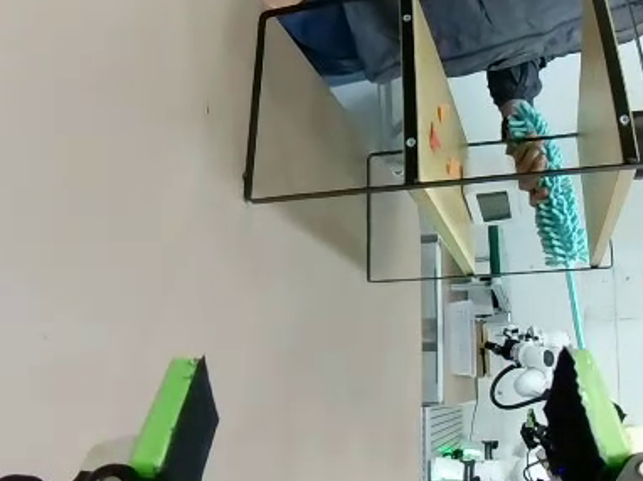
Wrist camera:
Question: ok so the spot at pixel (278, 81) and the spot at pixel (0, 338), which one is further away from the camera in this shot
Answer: spot at pixel (278, 81)

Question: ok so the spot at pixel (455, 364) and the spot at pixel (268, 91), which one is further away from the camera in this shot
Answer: spot at pixel (455, 364)

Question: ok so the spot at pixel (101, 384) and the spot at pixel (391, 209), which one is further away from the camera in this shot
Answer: spot at pixel (391, 209)

